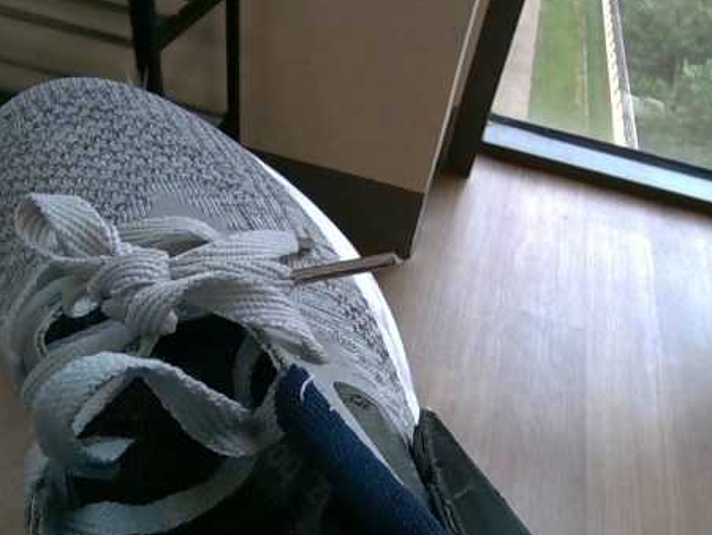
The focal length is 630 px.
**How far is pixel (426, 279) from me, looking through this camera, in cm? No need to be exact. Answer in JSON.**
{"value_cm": 88}

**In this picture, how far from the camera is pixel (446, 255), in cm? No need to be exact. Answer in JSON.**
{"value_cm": 92}

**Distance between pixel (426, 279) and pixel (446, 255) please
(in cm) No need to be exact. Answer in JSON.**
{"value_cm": 6}

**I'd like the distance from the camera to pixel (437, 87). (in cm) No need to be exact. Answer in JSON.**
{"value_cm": 68}

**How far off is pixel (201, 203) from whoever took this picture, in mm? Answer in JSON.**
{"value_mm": 143}

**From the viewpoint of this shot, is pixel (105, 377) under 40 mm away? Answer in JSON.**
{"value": false}

